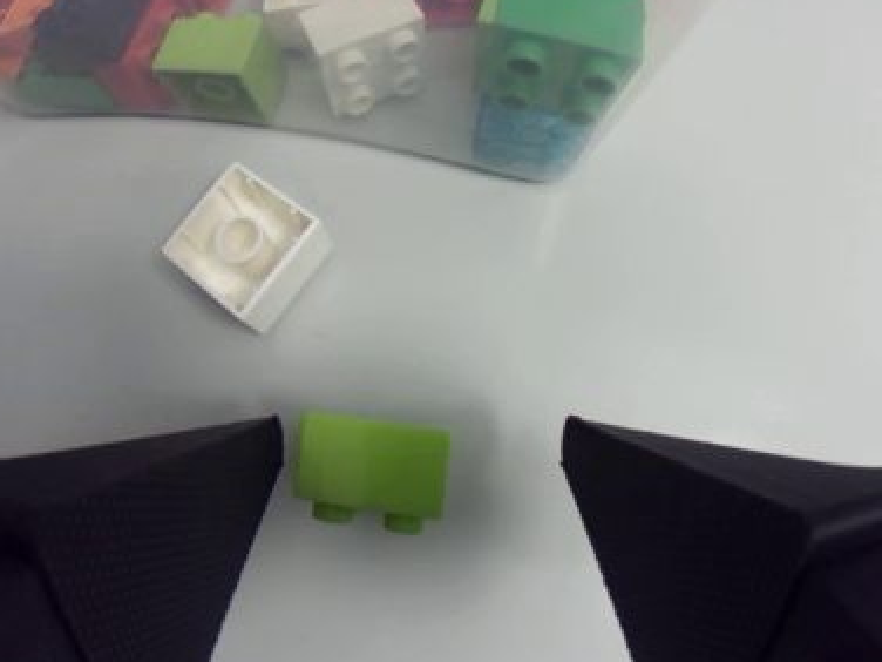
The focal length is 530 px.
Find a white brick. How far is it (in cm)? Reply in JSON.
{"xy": [245, 247], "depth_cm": 13.1}
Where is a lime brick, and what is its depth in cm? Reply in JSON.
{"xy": [374, 468], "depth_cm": 10.5}
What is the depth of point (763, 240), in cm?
15.2
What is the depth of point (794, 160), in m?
0.161
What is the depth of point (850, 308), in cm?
14.5
